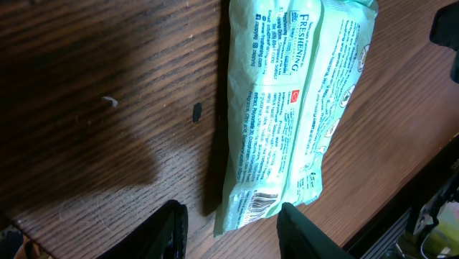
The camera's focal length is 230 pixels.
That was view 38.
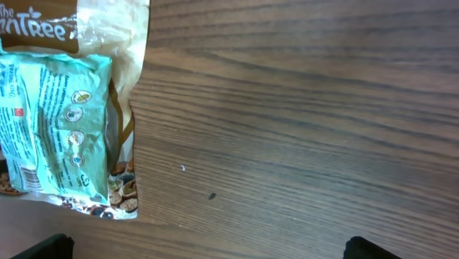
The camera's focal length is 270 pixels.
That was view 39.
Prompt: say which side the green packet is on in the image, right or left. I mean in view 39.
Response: Left.

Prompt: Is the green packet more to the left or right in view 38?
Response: Right.

